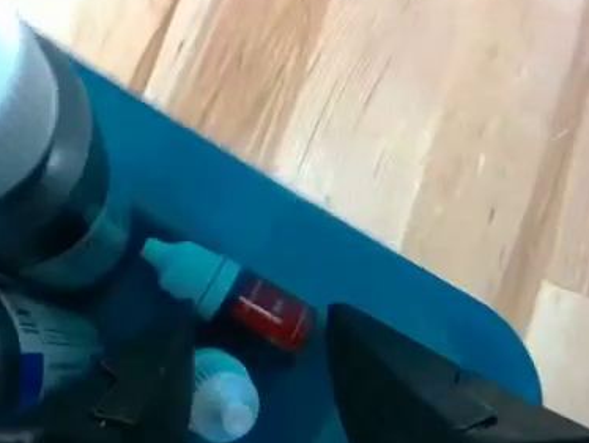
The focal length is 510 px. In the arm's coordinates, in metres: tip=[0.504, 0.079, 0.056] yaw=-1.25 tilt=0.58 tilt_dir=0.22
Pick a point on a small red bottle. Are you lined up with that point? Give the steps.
Small red bottle: at (237, 298)
Spot straight below the gripper: (262, 331)
Error right in the image ~ -0.006 m
Error up in the image ~ 0.008 m
Image right, in the arm's axes = (cos(yaw), sin(yaw)) = (cos(-1.25), sin(-1.25)) = (0.315, -0.949)
Image up, in the arm's axes = (-sin(yaw), cos(yaw)) = (0.949, 0.315)
Move = error right * image right + error up * image up = -0.006 * (0.315, -0.949) + 0.008 * (0.949, 0.315) = (0.006, 0.008) m
Goal = tip + move = (0.504, 0.079) + (0.006, 0.008) = (0.510, 0.087) m
Distance to move = sqrt(0.006**2 + 0.008**2) = 0.010 m
Lined up (within 0.02 m)? 0.010 < 0.02, so yes
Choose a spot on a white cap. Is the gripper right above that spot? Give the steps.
White cap: at (224, 393)
Spot straight below the gripper: (262, 331)
Error right in the image ~ -0.010 m
Error up in the image ~ -0.014 m
Image right, in the arm's axes = (cos(yaw), sin(yaw)) = (cos(-1.25), sin(-1.25)) = (0.315, -0.949)
Image up, in the arm's axes = (-sin(yaw), cos(yaw)) = (0.949, 0.315)
Move = error right * image right + error up * image up = -0.010 * (0.315, -0.949) + (-0.014) * (0.949, 0.315) = (-0.016, 0.005) m
Goal = tip + move = (0.504, 0.079) + (-0.016, 0.005) = (0.488, 0.084) m
Distance to move = sqrt((-0.016)**2 + 0.005**2) = 0.017 m
Lined up (within 0.02 m)? 0.017 < 0.02, so yes
